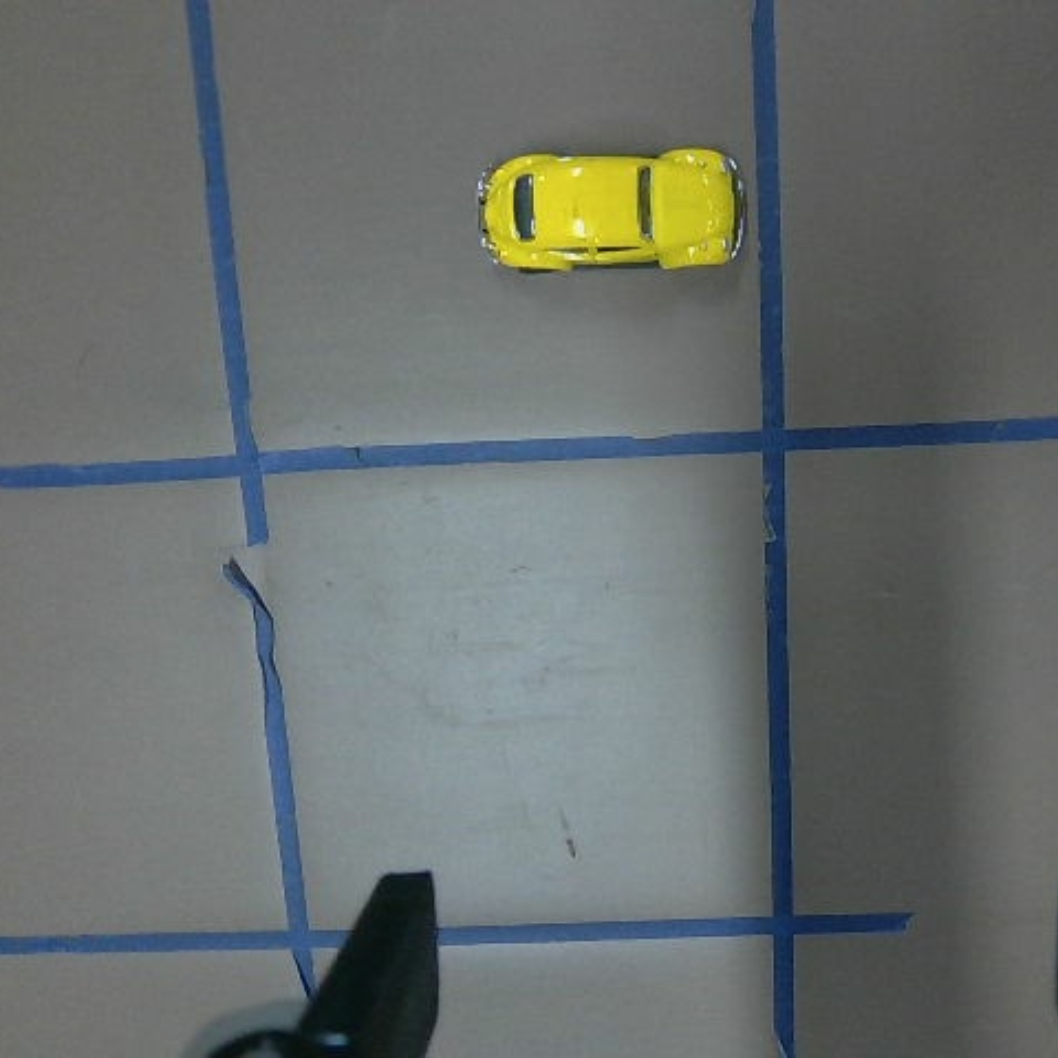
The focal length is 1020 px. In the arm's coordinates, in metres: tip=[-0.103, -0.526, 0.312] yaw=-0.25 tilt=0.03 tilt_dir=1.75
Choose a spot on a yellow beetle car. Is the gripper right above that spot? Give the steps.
Yellow beetle car: pixel (554, 210)
Where the gripper would land: (700, 596)
Offset right in the image: about -0.057 m
Offset up in the image: about 0.168 m
Image right, in the arm's axes = (cos(yaw), sin(yaw)) = (cos(-0.25), sin(-0.25)) = (0.969, -0.247)
Image up, in the arm's axes = (-sin(yaw), cos(yaw)) = (0.247, 0.969)
Move = offset right * image right + offset up * image up = -0.057 * (0.969, -0.247) + 0.168 * (0.247, 0.969) = (-0.014, 0.177) m
Goal = tip + move = (-0.103, -0.526) + (-0.014, 0.177) = (-0.117, -0.349) m
Distance to move = sqrt((-0.014)^2 + 0.177^2) = 0.178 m
Lined up (within 0.02 m)? 0.178 >= 0.02, so no
